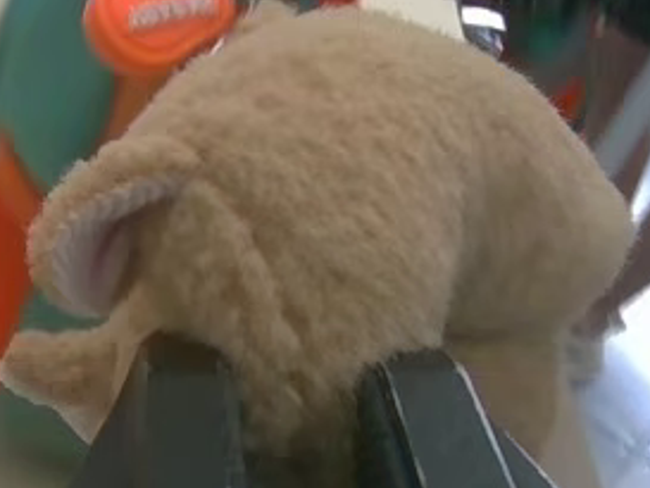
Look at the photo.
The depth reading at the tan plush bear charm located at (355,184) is 8.9cm.
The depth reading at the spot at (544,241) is 10.5cm.
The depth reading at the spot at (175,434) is 7.0cm.
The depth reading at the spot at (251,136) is 9.0cm.
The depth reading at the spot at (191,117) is 9.3cm.
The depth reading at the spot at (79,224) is 9.1cm.
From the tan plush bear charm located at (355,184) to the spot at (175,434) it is 3.1cm.
